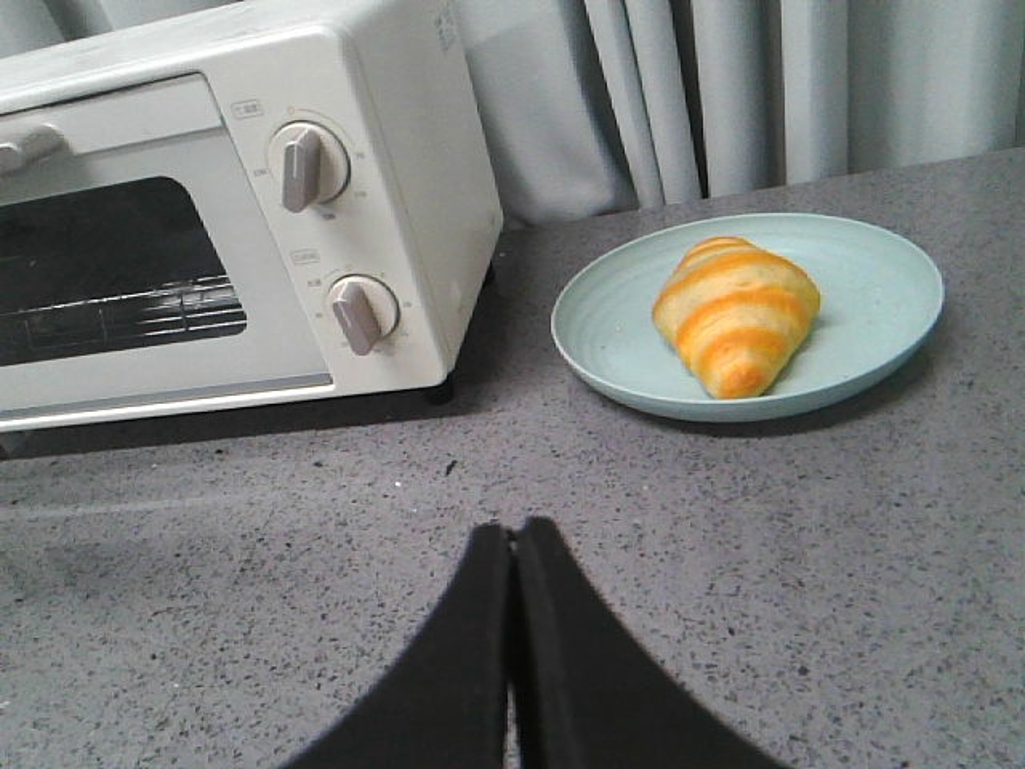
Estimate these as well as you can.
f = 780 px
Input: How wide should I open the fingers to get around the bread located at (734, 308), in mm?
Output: Around 78 mm.
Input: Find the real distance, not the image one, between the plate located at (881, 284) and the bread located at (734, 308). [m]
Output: Around 0.105 m.
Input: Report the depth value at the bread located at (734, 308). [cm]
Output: Around 38.2 cm.
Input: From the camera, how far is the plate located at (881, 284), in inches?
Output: Around 16.9 in.
